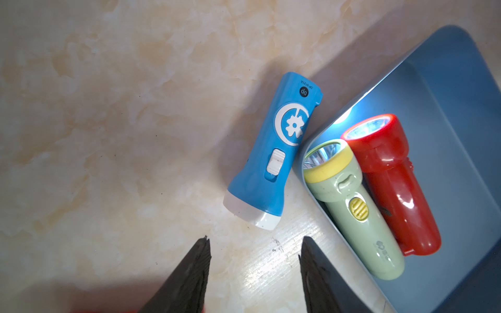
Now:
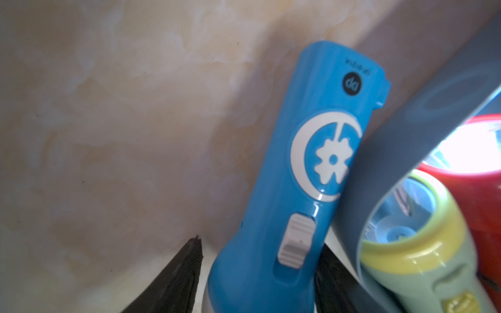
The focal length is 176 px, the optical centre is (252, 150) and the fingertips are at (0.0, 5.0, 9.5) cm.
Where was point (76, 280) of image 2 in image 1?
[140, 197]
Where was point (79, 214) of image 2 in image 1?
[150, 155]
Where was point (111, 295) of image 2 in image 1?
[159, 210]
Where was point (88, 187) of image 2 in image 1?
[158, 139]
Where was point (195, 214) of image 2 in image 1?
[217, 162]
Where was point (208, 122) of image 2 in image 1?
[230, 109]
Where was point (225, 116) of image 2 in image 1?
[239, 107]
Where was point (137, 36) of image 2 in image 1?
[198, 62]
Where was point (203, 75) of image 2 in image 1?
[230, 84]
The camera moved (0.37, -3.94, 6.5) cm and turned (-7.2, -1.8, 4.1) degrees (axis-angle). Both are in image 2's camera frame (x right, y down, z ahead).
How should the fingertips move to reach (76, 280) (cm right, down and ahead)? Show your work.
In image 1: (140, 197)
Lens distortion: small
With the camera's turn undone = (140, 197) rotated by (7.2, 1.8, -4.1) degrees = (153, 181)
Disparity in y = 181 − 280 = -99 px
Pixels from centre = 181 − 150 = 31 px
Depth = (focal length × move down − pixels from centre × move ahead) ÷ disparity = (176 × (-3.94) − 31 × 6.5) ÷ (-99) = (-693.44 − 201.5) ÷ (-99) = -894.94 ÷ (-99) = 9.0 cm
Right of the camera ≈ -9.1 cm
Down from the camera ≈ 6.3 cm
From the fingertips = (right, down, depth) − fingertips = (-9.1, 6.3, 9.0) − (0.0, 5.0, 9.5) = (-9.1, 1.3, -0.5) cm
Between the fingers? no
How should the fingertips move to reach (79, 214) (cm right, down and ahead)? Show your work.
In image 1: (150, 155)
Lens distortion: small
With the camera's turn undone = (150, 155) rotated by (7.2, 1.8, -4.1) degrees = (157, 140)
Disparity in x = 157 − 79 = 78 px
Pixels from centre = 157 − 252 = -95 px
Depth = (focal length × move right − pixels from centre × move ahead) ÷ disparity = (176 × 0.37 − (-95) × 6.5) ÷ 78 = (65.12 − (-617.5)) ÷ 78 = 682.62 ÷ 78 = 8.8 cm
Right of the camera ≈ -8.6 cm
Down from the camera ≈ 3.0 cm
From the fingertips = (right, down, depth) − fingertips = (-8.6, 3.0, 8.8) − (0.0, 5.0, 9.5) = (-8.6, -2.0, -0.7) cm
Between the fingers? no
